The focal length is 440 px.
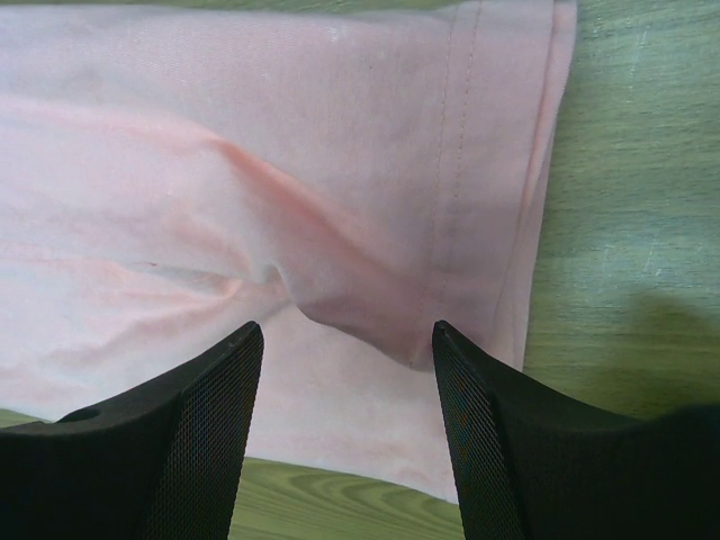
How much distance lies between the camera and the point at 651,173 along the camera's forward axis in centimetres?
13.3

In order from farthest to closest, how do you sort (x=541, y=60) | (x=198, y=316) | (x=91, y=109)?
(x=198, y=316), (x=91, y=109), (x=541, y=60)

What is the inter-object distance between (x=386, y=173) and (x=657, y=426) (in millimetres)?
114

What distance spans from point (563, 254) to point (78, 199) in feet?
0.667

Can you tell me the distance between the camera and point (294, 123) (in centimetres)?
14.3

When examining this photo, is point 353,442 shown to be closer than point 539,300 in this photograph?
No

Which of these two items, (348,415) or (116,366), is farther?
(116,366)

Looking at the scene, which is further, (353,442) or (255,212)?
(353,442)

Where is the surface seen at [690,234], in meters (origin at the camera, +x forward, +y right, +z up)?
(0.136, 0.102, 0.012)

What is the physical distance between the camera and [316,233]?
156mm

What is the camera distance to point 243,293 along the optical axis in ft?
0.628

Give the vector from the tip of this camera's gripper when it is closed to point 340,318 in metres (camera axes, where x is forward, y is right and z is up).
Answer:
(0.017, -0.002, 0.002)

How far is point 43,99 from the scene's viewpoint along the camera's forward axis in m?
0.178

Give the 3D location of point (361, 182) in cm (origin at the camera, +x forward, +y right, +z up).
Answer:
(14.5, 0.0, 2.9)

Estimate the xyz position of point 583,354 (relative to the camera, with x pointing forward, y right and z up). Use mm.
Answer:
(160, 80, -30)

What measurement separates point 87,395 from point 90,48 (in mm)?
184

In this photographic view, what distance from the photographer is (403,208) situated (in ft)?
0.480

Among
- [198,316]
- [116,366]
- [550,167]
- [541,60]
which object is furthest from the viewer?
[116,366]

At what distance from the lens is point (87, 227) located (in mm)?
198

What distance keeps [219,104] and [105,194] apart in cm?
8.0

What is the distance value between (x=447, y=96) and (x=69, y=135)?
160mm

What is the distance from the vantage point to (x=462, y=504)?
106 mm

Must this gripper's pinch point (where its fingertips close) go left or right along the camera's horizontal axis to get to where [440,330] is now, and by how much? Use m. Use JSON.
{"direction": "right", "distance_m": 0.030}

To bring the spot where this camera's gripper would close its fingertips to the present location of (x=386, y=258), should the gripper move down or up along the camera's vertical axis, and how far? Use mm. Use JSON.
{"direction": "up", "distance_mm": 25}

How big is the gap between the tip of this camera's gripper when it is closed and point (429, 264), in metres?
0.037

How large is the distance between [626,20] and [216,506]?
0.544 ft

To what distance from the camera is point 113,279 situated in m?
0.212
